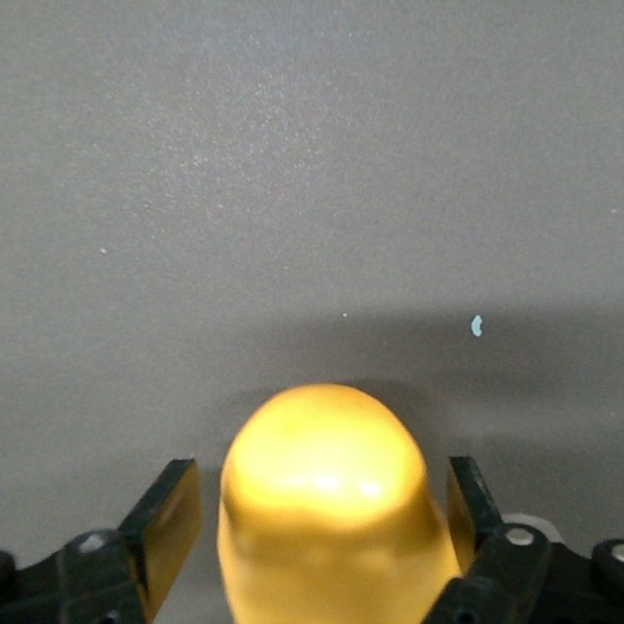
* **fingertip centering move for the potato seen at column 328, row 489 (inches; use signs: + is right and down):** (0.1, -0.8)
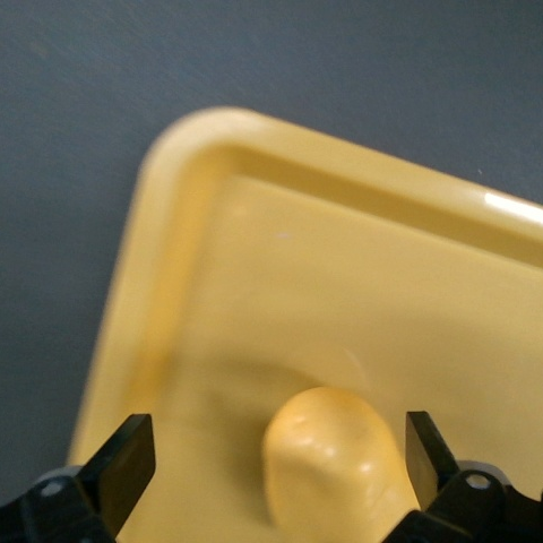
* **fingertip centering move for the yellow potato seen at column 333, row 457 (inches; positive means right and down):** (0.8, 0.4)
